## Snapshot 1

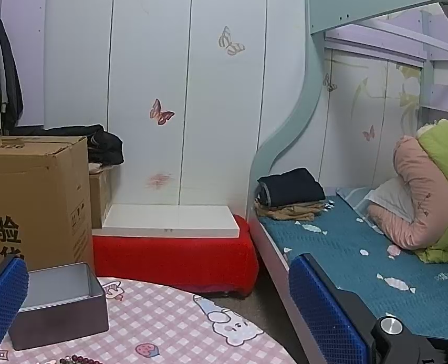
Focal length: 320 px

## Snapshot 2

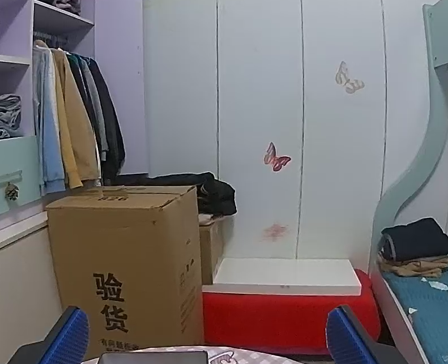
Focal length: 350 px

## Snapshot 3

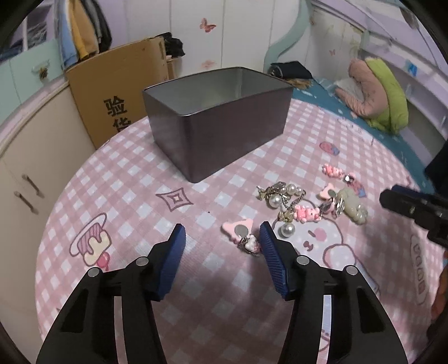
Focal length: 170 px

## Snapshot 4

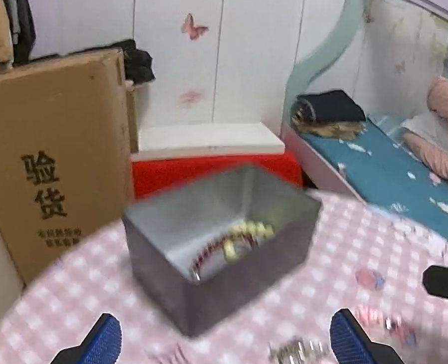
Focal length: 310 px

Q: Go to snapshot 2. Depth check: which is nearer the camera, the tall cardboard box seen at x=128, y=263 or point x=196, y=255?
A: the tall cardboard box seen at x=128, y=263
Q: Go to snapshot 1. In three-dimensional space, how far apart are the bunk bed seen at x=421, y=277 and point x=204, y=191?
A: approx. 1.18 metres
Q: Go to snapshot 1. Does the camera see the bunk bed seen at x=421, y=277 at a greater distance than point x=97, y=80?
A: no
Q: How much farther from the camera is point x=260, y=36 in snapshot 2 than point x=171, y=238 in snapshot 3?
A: 1.45 metres
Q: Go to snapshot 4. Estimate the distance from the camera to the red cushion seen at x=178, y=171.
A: approx. 1.26 metres
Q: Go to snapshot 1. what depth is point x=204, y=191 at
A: approx. 1.77 metres
